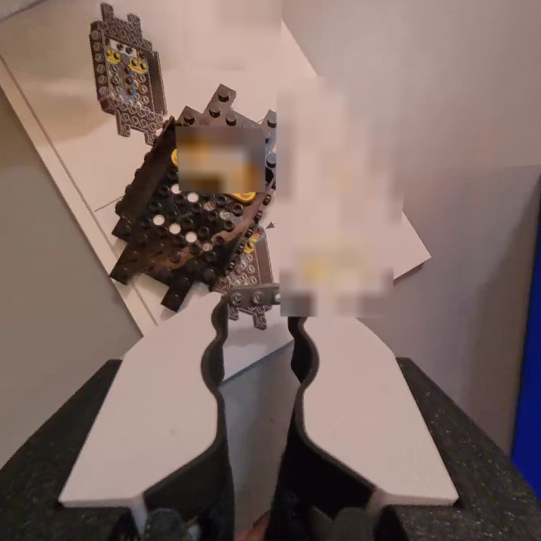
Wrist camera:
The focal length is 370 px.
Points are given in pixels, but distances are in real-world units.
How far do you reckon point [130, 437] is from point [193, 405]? roughly 1.4 cm
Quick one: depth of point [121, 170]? roughly 17.1 cm
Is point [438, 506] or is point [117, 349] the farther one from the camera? point [117, 349]
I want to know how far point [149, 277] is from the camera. roughly 16.2 cm
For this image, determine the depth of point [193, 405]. roughly 7.7 cm
